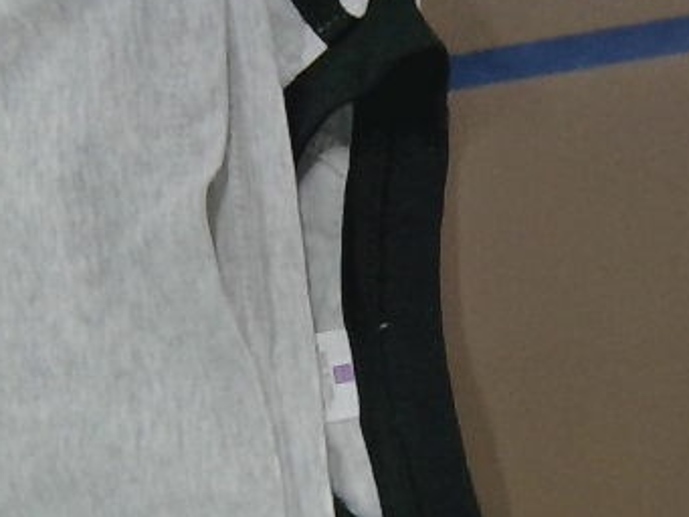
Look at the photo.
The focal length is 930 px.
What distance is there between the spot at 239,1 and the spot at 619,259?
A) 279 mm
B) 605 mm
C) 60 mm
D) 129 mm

D

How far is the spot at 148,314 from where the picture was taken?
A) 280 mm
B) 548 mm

A

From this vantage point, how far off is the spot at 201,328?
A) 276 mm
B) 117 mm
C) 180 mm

A

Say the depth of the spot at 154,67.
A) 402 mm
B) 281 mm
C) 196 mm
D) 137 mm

B

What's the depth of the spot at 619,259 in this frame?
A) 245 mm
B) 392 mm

A

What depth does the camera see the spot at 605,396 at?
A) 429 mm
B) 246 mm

B

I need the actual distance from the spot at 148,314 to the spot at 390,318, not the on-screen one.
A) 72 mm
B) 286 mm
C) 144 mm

A

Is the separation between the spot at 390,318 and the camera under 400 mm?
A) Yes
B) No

A

